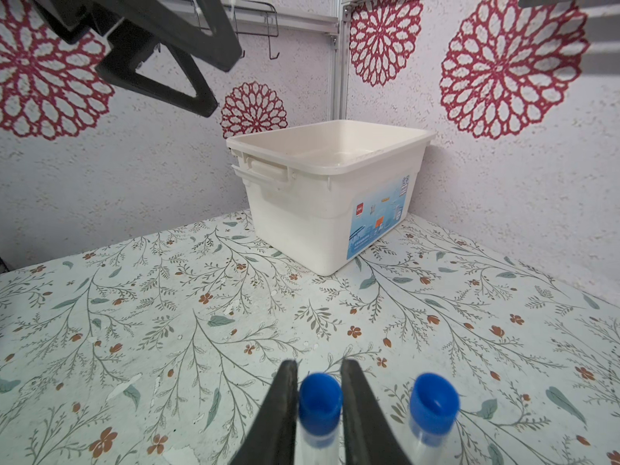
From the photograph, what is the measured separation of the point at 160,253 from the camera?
0.46 metres

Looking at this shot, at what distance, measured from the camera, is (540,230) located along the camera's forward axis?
0.43m

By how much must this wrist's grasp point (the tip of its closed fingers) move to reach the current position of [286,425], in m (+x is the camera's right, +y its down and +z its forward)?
(-0.009, 0.000, -0.025)

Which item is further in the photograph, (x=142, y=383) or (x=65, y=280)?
(x=65, y=280)

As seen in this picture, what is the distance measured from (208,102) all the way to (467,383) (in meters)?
0.35

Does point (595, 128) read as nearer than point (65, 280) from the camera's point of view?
Yes

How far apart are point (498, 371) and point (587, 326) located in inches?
6.27

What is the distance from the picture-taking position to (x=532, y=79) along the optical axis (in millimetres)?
383

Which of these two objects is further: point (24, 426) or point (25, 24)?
point (25, 24)

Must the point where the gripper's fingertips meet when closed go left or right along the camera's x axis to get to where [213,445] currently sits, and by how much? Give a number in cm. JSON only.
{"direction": "left", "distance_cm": 8.3}

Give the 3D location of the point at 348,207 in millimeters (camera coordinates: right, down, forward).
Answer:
(53, -33, 352)

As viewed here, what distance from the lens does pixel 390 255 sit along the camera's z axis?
1.472ft

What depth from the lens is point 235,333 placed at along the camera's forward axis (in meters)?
0.32

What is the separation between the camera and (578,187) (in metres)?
0.37

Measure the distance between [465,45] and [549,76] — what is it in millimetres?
145

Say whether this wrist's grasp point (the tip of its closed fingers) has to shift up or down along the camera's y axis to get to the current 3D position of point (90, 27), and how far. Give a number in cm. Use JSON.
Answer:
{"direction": "up", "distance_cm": 18.0}

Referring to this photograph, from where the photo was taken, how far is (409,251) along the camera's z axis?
0.46m

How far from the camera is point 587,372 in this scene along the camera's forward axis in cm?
26.8

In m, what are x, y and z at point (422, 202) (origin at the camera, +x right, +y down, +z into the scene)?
(0.265, -0.066, 0.599)

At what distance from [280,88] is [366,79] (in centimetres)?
21.5

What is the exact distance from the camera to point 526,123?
40.4cm

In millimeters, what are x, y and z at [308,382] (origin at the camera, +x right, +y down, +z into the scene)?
(0, 46, 87)

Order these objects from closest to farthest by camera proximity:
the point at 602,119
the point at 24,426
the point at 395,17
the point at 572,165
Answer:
the point at 24,426 < the point at 602,119 < the point at 572,165 < the point at 395,17

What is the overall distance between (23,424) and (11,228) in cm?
37.9

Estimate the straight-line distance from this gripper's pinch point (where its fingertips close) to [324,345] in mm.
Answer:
220

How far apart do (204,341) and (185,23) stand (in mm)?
289

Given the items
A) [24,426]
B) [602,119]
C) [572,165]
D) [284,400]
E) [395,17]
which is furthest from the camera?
[395,17]
